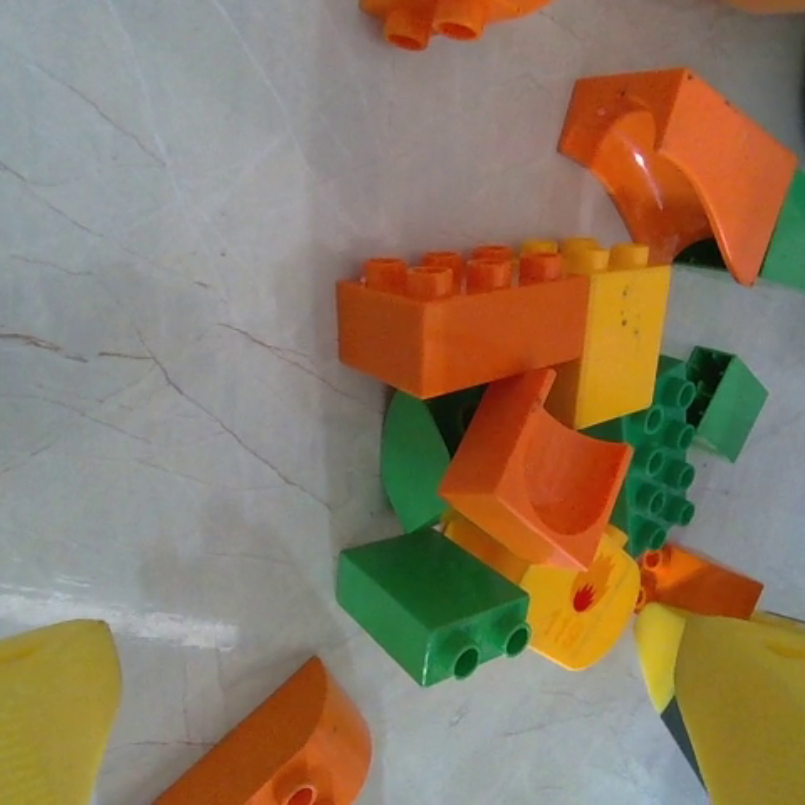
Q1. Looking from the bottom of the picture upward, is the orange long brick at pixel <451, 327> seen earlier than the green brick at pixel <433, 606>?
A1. no

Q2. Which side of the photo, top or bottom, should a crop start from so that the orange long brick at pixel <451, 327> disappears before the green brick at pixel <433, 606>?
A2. top

